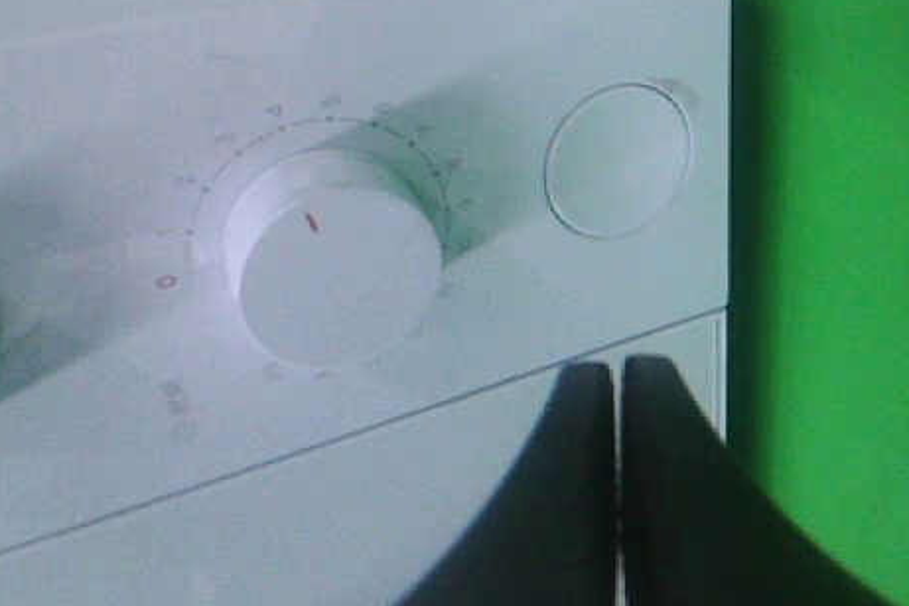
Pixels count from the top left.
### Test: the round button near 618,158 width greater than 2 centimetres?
yes

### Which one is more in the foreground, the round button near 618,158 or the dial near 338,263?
the dial

